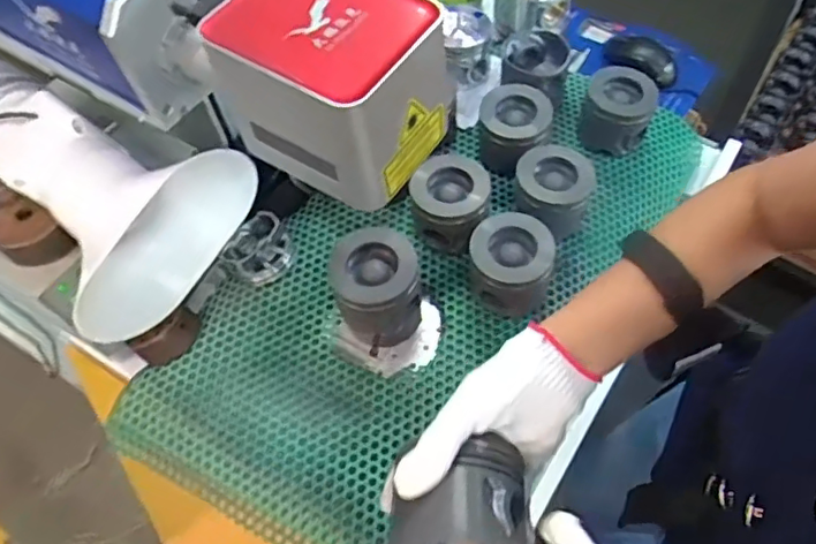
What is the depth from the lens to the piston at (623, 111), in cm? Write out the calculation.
Edges: (632, 68), (604, 153)
True span parallel to the image plane: about 11.5 cm
Span in the image = sqrt((632 - 604)^2 + (153 - 68)^2) = 89 px
Focal length: about 660 px
Distance from the camera = focal length * true span / span in the image = 660 * 11.5 / 89 = 85.3 cm
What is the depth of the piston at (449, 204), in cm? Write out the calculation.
Edges: (450, 153), (450, 254)
True span parallel to the image plane: about 11.6 cm
Span in the image = 254 - 153 = 101 px
Distance from the camera = focal length * true span / span in the image = 660 * 11.6 / 101 = 75.8 cm
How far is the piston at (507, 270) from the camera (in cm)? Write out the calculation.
Edges: (512, 211), (512, 317)
True span parallel to the image plane: about 11.6 cm
Span in the image = 317 - 211 = 106 px
Distance from the camera = focal length * true span / span in the image = 660 * 11.6 / 106 = 72.2 cm
